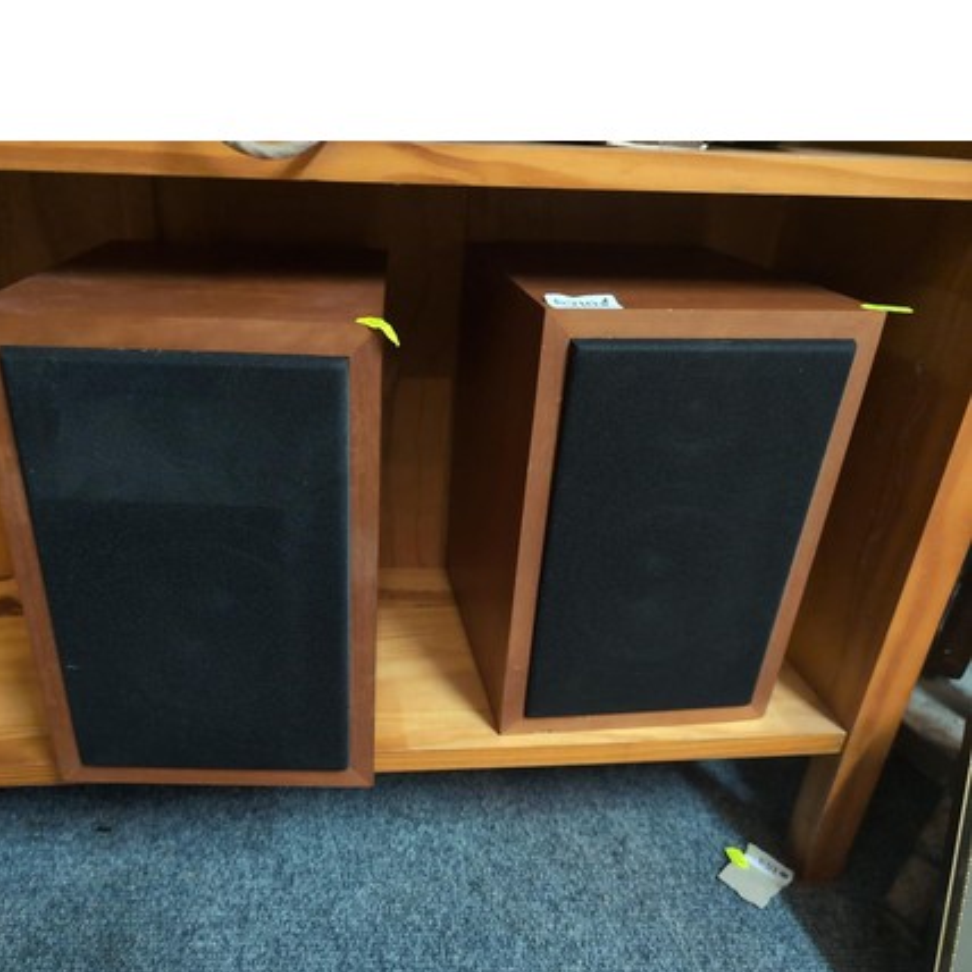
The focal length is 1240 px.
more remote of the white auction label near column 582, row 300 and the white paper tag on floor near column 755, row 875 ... white paper tag on floor
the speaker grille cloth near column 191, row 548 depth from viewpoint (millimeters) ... 754
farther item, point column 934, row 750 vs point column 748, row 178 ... point column 934, row 750
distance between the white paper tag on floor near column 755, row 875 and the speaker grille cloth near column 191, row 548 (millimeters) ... 492
